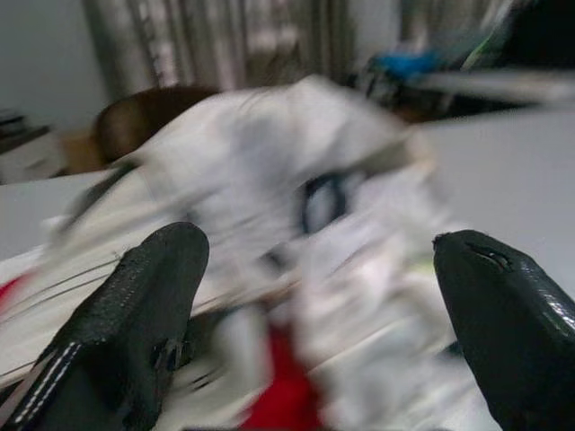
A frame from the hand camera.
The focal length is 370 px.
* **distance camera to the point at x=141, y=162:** 169mm
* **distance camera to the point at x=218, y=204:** 185mm
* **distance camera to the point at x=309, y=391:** 186mm
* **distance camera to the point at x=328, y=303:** 200mm
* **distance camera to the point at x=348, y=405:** 185mm
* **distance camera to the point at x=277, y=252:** 215mm
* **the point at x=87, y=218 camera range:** 155mm
